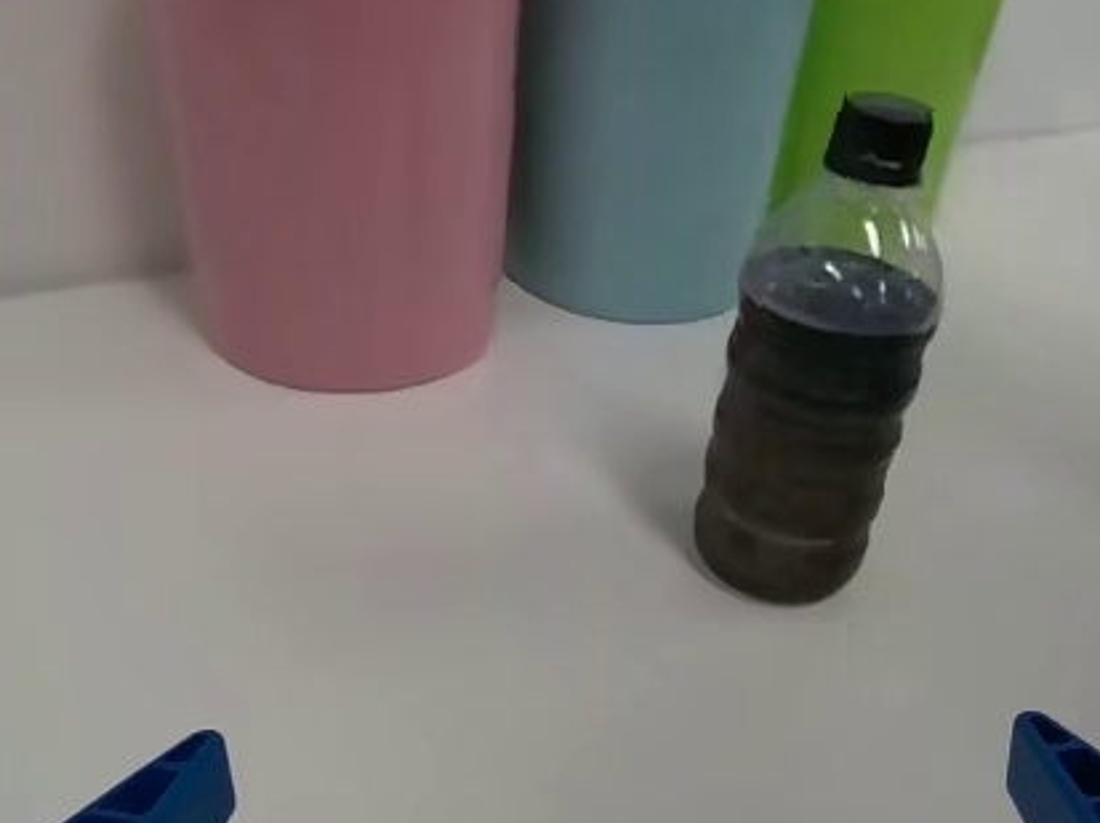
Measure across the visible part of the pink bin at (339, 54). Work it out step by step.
Actual span ≈ 14.4 cm
Edges: (171, 91), (511, 119)
Span in the image = √((511 - 171)² + (119 - 91)²) = 341 px
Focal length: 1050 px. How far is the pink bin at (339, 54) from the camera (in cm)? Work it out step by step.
Distance = focal length · actual span / span in the image = 1050 · 14.4 / 341 = 44.3 cm
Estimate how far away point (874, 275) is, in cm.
33.3
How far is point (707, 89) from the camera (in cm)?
50.8
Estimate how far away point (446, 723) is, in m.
0.336
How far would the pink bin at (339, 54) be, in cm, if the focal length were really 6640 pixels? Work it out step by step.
Distance = focal length · actual span / span in the image = 6640 · 14.4 / 341 = 280.4 cm
